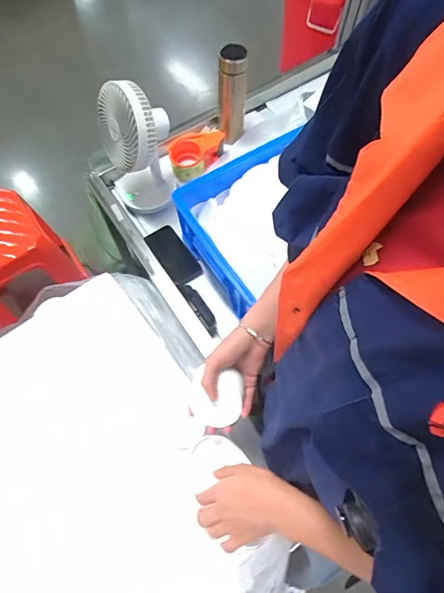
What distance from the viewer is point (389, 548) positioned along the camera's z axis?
18.9 cm

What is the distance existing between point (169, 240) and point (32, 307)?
46.8cm

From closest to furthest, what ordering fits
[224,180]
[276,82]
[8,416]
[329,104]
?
1. [329,104]
2. [8,416]
3. [224,180]
4. [276,82]

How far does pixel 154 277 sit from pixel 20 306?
106.3 centimetres

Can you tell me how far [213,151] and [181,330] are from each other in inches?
18.09

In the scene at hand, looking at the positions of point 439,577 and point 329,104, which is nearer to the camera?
point 439,577

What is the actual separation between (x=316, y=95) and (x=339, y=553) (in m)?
0.876

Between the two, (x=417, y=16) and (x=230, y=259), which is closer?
(x=417, y=16)

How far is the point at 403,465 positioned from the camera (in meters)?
0.213

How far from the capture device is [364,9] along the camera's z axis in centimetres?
134.6

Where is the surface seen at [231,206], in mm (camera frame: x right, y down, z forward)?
(17, -186, 804)

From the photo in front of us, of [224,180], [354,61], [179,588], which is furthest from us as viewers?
[224,180]

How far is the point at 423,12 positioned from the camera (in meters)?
0.226

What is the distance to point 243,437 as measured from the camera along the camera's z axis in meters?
0.690

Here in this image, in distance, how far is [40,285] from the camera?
1590 millimetres

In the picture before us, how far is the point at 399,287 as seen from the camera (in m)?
0.217

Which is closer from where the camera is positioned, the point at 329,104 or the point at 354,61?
the point at 354,61

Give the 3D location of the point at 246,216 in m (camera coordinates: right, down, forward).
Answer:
(0.047, -0.165, 0.796)

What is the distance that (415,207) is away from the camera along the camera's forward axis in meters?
0.233

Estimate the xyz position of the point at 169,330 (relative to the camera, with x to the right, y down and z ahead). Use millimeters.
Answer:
(-109, 68, 778)

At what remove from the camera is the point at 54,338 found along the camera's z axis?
686 millimetres

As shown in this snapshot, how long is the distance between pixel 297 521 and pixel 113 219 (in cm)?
70.4

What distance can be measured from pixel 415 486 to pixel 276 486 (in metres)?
0.264
